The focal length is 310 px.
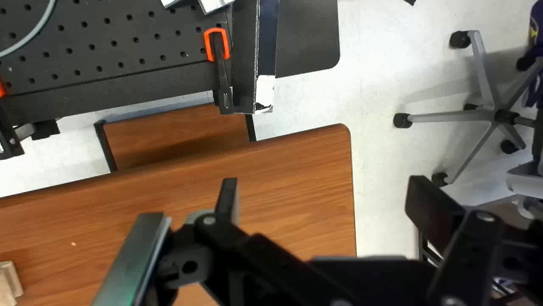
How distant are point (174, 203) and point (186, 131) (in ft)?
2.268

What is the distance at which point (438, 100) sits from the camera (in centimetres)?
134.5

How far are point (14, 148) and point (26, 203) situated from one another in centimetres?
6.9

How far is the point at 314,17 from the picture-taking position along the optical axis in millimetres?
431

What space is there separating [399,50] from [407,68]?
8.3 centimetres

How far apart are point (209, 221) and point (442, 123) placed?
1509mm

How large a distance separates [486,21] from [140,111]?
4.633 ft

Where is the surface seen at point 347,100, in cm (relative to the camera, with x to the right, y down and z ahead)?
(30.5, -21.4, 125.6)

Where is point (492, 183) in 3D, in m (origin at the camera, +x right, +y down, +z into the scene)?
(1.118, 0.151, 1.578)

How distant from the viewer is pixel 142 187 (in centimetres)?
40.9

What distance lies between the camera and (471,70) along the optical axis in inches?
52.59

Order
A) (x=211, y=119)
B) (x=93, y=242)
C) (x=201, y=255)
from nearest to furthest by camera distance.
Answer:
(x=201, y=255)
(x=93, y=242)
(x=211, y=119)

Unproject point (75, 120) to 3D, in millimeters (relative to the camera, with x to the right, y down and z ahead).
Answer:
(-667, -112, 1062)

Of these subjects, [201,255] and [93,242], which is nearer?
[201,255]

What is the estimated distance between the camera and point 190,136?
1091mm

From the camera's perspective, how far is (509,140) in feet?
4.544

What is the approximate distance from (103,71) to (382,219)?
141.1 centimetres

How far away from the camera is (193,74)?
1.332ft

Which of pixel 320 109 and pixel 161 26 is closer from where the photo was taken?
pixel 161 26

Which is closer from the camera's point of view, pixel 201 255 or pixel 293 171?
pixel 201 255

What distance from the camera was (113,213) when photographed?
41.1 cm

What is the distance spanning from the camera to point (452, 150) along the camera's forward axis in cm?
145.0

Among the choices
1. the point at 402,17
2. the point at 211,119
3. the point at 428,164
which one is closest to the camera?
the point at 211,119
